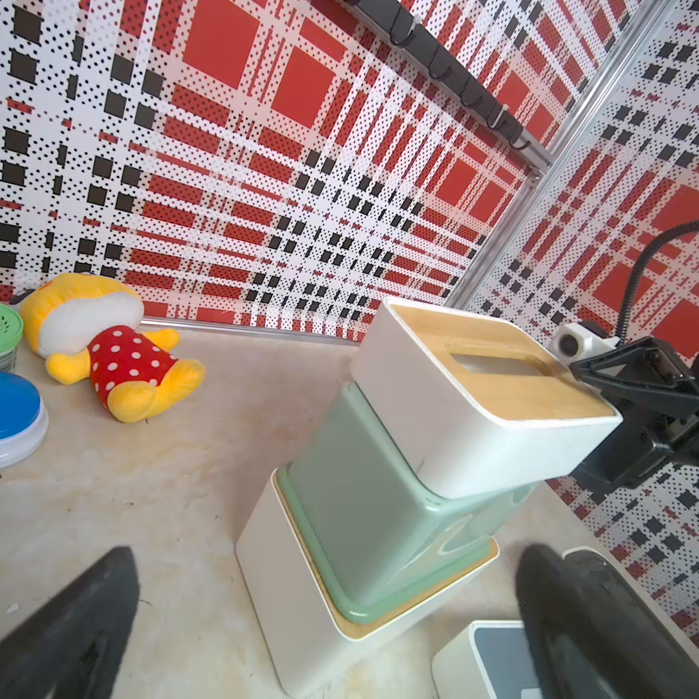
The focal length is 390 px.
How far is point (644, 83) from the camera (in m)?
0.714
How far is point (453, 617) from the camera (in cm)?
41.3
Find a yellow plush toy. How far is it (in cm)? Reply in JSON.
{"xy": [81, 316], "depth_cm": 40.4}
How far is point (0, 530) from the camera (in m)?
0.292
